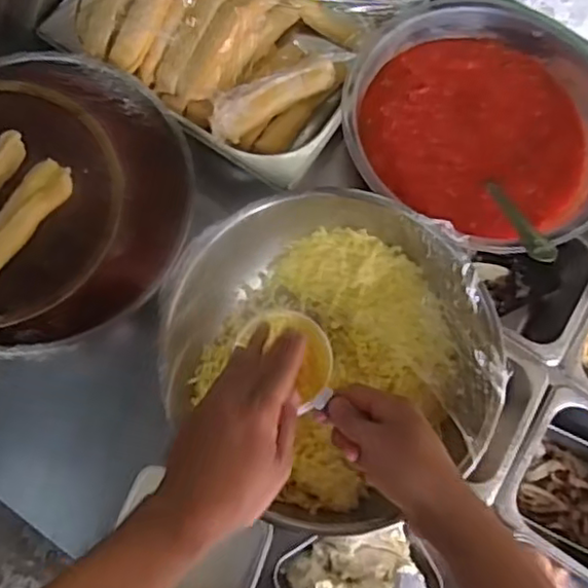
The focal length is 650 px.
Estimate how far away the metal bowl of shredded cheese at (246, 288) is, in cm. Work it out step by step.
Opposite edges: (159, 360), (508, 363)
Real span ~ 34.2 cm
Span in pixels = sqrt((508 - 159)**2 + (363 - 360)**2) = 349 px
Depth = focal length * real span / span in pixels = 650 * 34.2 / 349 = 63.7 cm
